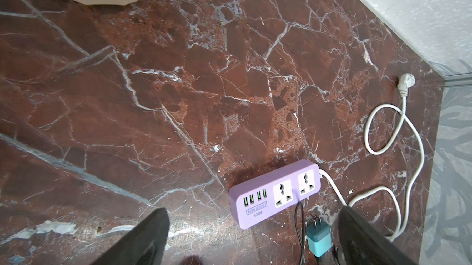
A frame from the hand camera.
hand move to the teal plug adapter (cm): 12.6 right; 24.3 down; 14.4 forward
the power strip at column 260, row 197 L-R distance from jaws (cm): 1.3 right
fingertip advance needed to reach the power strip (cm): 12.0
